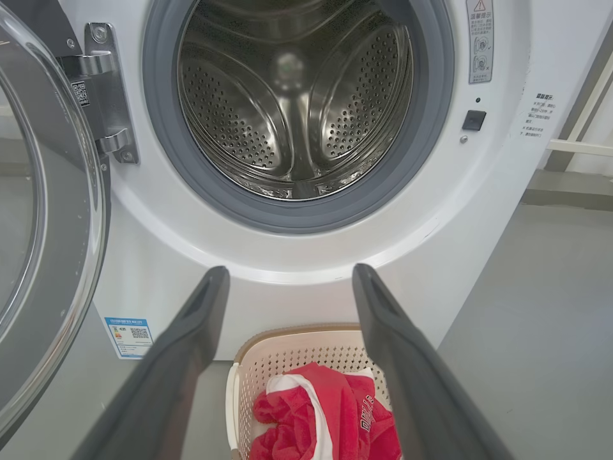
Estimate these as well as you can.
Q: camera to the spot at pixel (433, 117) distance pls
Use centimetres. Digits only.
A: 35.8
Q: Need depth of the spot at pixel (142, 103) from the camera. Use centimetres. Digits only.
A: 32.2
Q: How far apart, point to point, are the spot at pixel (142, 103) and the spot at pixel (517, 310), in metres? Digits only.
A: 0.882
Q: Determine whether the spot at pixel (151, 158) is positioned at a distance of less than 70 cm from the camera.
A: Yes.
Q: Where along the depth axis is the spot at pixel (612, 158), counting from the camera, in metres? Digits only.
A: 1.325
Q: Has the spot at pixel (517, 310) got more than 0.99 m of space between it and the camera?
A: No.
